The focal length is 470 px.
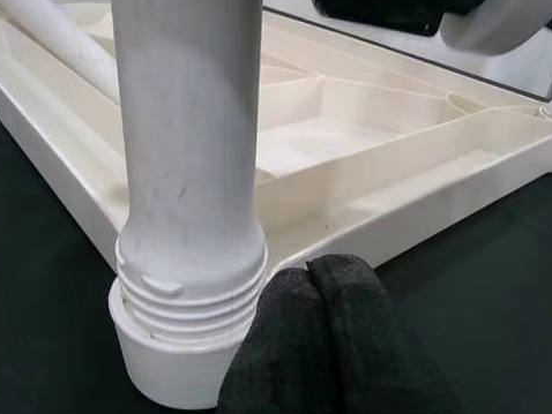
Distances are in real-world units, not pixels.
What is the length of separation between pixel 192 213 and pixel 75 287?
0.293ft

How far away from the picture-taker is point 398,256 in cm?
21.7

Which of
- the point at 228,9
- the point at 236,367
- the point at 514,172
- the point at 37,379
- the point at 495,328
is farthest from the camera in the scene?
the point at 514,172

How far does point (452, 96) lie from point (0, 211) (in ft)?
0.949

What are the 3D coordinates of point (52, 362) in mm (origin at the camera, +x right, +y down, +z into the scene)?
(-69, 48, 144)

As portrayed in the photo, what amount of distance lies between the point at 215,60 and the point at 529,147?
0.233 m

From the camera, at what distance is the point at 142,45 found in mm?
92

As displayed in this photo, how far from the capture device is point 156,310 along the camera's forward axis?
0.115m

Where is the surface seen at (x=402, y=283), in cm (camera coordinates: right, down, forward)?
(5.5, 3.3, 20.3)

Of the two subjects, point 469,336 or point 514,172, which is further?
point 514,172

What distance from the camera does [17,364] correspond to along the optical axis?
143mm

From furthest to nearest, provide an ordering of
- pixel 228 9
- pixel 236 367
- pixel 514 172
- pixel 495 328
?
pixel 514 172
pixel 495 328
pixel 228 9
pixel 236 367

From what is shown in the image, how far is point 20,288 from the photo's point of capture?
0.562ft

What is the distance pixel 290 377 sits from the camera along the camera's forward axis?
6.1 cm

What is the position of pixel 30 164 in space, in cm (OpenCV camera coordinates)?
(-12.9, -2.2, 25.1)

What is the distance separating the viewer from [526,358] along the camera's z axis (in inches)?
6.81

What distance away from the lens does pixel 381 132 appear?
1.098 ft

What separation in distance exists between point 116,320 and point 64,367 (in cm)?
3.6

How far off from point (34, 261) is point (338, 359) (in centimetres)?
15.9

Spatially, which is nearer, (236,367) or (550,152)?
(236,367)

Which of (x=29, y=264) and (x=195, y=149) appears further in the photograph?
(x=29, y=264)

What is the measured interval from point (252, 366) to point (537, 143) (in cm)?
26.8

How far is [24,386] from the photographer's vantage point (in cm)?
13.7
